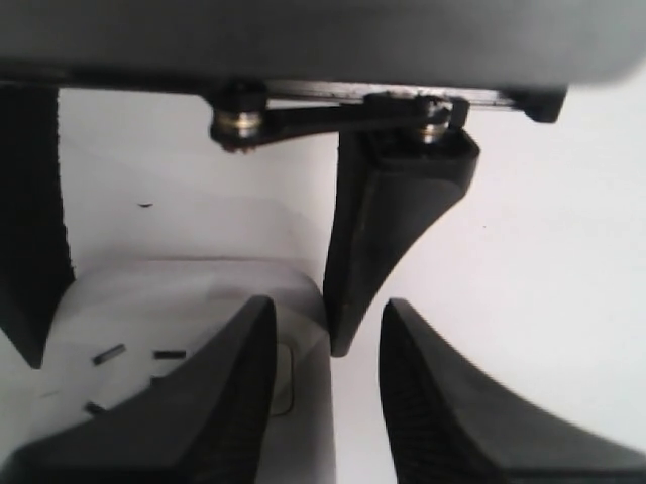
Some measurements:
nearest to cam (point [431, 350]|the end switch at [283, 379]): point [431, 350]
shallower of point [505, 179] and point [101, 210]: point [101, 210]
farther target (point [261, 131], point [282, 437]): point [282, 437]
